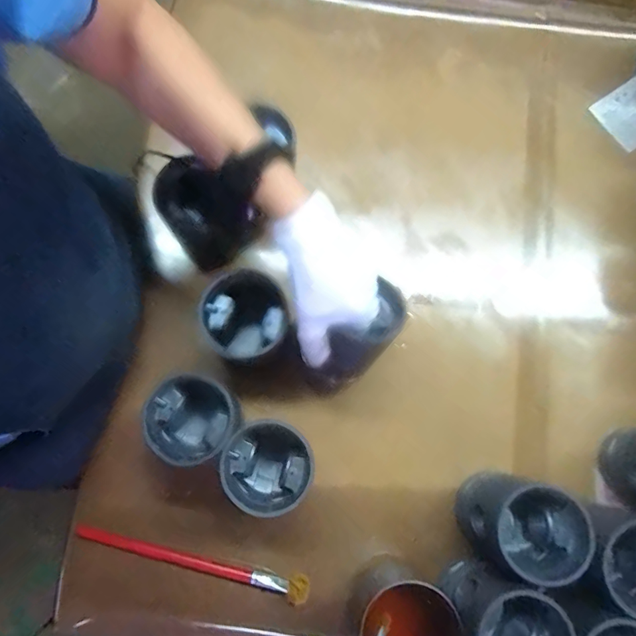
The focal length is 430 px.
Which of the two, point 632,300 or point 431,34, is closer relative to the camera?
point 632,300

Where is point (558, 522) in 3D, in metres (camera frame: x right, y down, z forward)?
(0.241, 0.207, 0.434)

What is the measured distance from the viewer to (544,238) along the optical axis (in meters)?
0.62

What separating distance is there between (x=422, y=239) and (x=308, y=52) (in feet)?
1.09

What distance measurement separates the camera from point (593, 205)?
0.63 meters

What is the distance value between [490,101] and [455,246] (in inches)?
9.45

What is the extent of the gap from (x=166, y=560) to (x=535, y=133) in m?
0.76

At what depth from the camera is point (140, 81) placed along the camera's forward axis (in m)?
0.34

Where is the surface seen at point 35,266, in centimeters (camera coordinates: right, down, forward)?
(-21.5, -3.8, 31.6)

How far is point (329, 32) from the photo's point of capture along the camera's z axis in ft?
2.21

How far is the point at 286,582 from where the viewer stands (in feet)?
1.53

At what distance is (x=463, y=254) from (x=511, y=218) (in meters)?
0.10

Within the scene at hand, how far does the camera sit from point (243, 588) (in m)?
0.48

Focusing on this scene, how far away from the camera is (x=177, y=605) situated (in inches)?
18.02

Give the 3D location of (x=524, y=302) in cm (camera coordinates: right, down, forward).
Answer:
(26.9, -1.9, 58.0)

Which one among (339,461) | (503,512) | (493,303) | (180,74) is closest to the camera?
(180,74)

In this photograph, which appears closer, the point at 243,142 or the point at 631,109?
the point at 243,142

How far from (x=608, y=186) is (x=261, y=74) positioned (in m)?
0.52

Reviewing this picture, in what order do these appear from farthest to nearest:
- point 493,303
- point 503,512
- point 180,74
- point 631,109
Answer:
point 631,109 > point 493,303 > point 503,512 > point 180,74

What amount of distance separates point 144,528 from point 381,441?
12.06 inches

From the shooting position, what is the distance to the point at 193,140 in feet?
1.20

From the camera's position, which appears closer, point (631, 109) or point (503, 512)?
point (503, 512)

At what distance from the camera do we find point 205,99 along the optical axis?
0.35m
